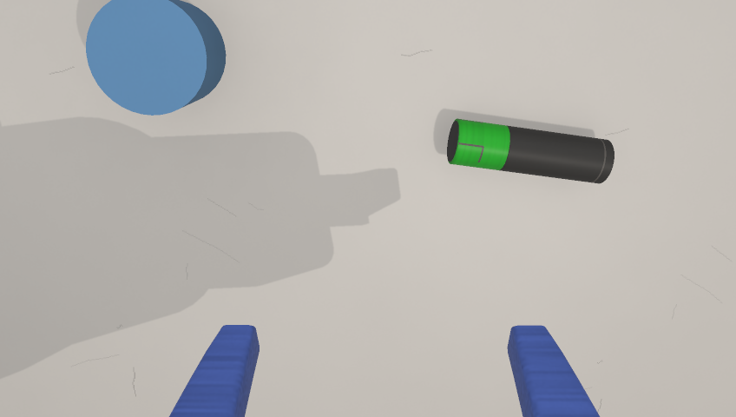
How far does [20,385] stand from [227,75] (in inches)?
5.38

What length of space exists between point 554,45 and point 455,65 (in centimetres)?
3.2

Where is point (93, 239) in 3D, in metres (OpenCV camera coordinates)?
(-0.092, 0.010, 0.184)

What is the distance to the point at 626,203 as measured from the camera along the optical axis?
0.190 meters

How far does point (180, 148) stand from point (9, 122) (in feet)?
0.171

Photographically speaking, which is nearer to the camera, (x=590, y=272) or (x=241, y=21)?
(x=241, y=21)

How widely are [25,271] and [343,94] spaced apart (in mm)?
123

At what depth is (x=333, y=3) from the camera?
166 mm

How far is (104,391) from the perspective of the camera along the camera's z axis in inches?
7.93

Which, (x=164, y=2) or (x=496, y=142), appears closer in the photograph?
(x=164, y=2)

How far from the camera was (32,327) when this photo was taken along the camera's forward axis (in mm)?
192

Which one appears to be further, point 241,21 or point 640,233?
point 640,233

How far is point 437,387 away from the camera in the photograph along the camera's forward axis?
209 mm

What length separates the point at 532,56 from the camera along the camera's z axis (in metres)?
0.173

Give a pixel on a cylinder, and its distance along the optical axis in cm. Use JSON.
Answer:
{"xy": [154, 54], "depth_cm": 14.3}

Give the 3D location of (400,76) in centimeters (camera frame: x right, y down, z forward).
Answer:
(1.0, -4.2, 17.3)

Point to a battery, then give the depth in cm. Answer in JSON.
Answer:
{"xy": [529, 151], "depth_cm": 16.8}

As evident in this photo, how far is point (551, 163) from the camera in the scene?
0.170 metres

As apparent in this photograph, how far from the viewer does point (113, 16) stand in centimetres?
14.0
